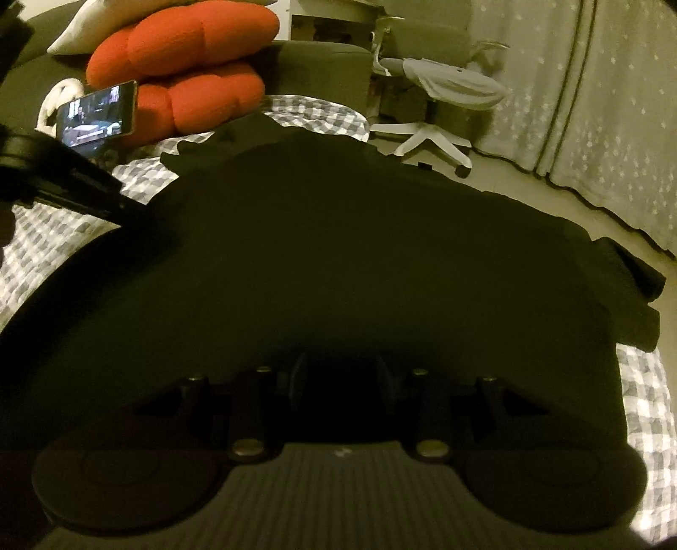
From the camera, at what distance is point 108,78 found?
32.3 centimetres

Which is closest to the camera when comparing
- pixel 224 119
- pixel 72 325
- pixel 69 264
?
pixel 72 325

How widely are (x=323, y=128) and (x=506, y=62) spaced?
4.528 ft

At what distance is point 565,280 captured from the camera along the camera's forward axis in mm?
230

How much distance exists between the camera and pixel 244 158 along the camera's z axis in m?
0.310

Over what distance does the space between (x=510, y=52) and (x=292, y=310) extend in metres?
1.762

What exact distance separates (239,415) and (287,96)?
0.644 m

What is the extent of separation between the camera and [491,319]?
0.199 m

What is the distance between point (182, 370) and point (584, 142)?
1880 millimetres

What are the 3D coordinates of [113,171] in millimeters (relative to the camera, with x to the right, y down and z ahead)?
(-328, -160, 348)

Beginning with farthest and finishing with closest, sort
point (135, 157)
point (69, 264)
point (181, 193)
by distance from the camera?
point (135, 157) > point (181, 193) > point (69, 264)

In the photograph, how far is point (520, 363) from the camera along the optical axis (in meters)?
0.174

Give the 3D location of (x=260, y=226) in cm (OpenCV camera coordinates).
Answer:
(-6.4, -4.5, 24.6)

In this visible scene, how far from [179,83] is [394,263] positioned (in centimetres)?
45.7

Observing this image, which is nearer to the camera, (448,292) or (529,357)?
(529,357)

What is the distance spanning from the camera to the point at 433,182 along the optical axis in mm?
336

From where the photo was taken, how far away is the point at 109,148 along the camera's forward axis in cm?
32.1

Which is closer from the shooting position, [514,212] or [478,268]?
[478,268]

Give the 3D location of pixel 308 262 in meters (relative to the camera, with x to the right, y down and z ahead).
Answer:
(-0.022, -0.014, 0.223)

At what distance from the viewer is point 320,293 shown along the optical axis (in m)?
0.204

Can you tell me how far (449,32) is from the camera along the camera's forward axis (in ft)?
3.580

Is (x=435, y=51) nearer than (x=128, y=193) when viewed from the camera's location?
No

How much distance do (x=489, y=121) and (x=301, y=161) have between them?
156.7 cm
